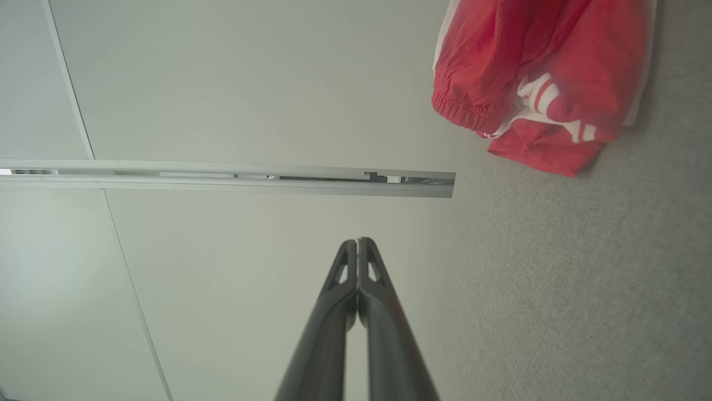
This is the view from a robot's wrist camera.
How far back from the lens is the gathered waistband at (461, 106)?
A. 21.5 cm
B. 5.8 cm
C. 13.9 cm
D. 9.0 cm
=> A
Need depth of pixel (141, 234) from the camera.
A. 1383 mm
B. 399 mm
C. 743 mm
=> C
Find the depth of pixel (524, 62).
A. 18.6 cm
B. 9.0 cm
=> A
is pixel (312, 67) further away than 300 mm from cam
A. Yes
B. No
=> A
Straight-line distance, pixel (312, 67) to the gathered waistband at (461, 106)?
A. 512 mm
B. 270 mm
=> A
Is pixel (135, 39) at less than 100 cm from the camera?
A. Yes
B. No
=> A
